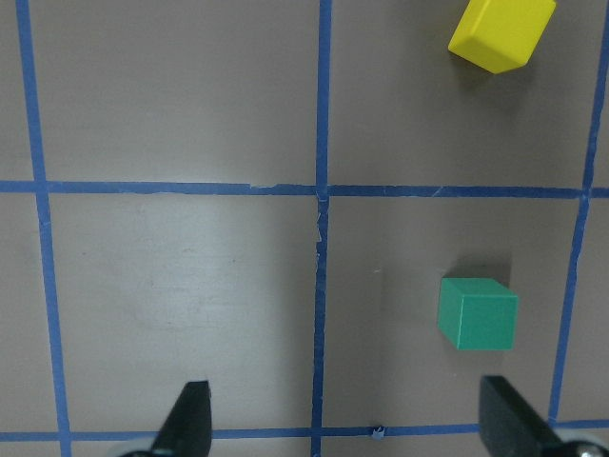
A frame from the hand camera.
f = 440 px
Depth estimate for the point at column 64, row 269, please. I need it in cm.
Maybe 39.2 centimetres.
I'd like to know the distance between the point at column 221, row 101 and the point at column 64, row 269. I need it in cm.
Looks like 20.4 centimetres.
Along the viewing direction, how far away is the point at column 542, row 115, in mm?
Approximately 388 millimetres.
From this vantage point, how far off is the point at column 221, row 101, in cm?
I'd estimate 37.1 centimetres.
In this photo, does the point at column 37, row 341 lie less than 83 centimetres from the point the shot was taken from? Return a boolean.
true
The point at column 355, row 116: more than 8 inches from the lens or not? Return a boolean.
true
